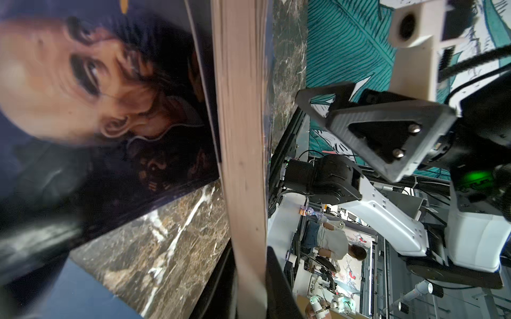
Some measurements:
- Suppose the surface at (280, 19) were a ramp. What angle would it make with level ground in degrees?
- 0 degrees
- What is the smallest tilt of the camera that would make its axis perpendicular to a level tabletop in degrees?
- 66 degrees
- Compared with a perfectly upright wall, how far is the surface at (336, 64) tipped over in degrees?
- 1 degree
